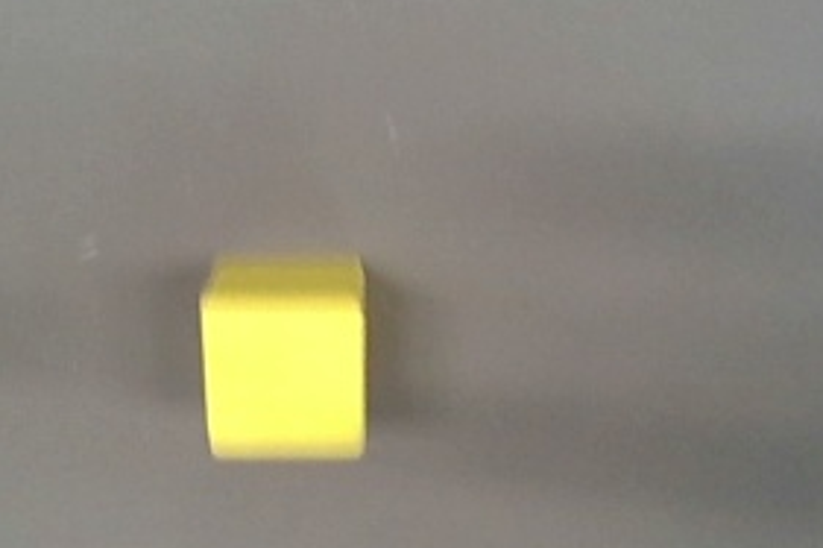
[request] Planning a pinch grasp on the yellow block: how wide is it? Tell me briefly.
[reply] I'd put it at 5.0 cm.
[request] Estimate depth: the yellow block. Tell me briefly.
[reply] About 34.8 cm from the camera.
